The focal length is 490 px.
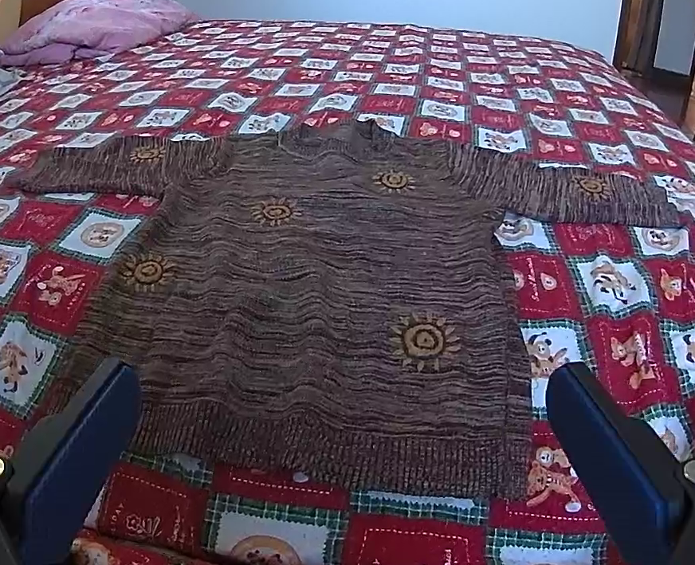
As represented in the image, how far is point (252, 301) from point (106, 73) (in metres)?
0.952

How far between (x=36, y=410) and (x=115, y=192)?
0.313m

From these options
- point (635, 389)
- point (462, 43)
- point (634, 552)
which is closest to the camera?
point (634, 552)

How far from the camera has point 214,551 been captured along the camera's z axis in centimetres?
27.7

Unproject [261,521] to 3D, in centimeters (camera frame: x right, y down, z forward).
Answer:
(-5.5, 15.7, 28.9)

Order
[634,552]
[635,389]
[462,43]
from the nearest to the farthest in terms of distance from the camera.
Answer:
[634,552] → [635,389] → [462,43]

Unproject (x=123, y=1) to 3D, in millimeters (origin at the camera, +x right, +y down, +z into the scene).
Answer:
(-743, -897, 1288)

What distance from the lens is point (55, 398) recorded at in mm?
331

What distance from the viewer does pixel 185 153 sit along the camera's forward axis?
2.080ft

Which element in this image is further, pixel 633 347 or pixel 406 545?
pixel 633 347

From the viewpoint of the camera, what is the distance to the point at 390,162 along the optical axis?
1.951ft

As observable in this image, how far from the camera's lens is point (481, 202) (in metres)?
0.528

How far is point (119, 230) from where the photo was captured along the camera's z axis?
489 millimetres

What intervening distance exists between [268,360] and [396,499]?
0.469 feet

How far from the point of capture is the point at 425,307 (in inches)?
15.88

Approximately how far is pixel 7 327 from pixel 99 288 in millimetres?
100

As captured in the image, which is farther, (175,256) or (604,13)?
(604,13)

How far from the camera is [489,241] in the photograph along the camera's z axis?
1.517 ft

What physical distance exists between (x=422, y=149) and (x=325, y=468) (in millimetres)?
453

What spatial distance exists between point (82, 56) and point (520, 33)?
200.8 centimetres

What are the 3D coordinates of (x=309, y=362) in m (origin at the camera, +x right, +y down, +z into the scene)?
(-0.027, 0.059, 0.352)

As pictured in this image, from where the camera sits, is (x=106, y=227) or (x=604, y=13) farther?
(x=604, y=13)

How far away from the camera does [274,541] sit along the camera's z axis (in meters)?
0.282
